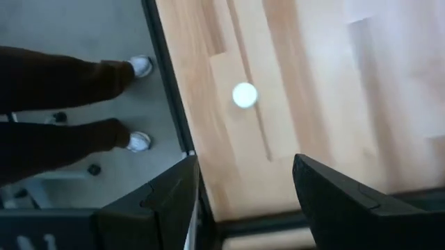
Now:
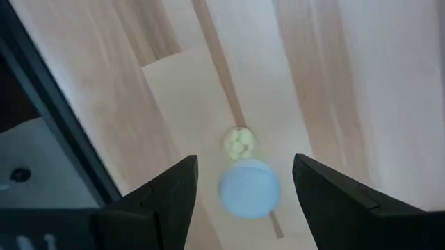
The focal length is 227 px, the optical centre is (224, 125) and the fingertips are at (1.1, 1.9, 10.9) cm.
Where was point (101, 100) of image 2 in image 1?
[188, 73]
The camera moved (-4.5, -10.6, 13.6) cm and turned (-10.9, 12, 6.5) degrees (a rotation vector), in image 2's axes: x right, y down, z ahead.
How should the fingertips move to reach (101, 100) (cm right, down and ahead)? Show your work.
Same point in image 1: (188, 73)
Lens distortion: small
With the camera's turn undone = (188, 73) rotated by (10.9, -12, -6.5) degrees = (123, 28)
Parallax in y = 28 − 100 = -72 px
Pixels from centre = 28 − 125 = -97 px
Depth = (focal length × move down − pixels from centre × move ahead) ÷ parallax = (227 × (-10.6) − (-97) × 13.6) ÷ (-72) = (-2406.2 − (-1319.2)) ÷ (-72) = -1087 ÷ (-72) = 15.1 cm
Right of the camera = (x − centre x) × depth ÷ focal length = (101 − 224) × 15.1 ÷ 227 = -8.2 cm
Down from the camera = (y − centre y) × depth ÷ focal length = (100 − 125) × 15.1 ÷ 227 = -1.7 cm
From the fingertips = (right, down, depth) − fingertips = (-8.2, -1.7, 15.1) − (1.1, 1.9, 10.9) = (-9.3, -3.6, 4.2) cm
Would the fingertips close on that exact spot? no
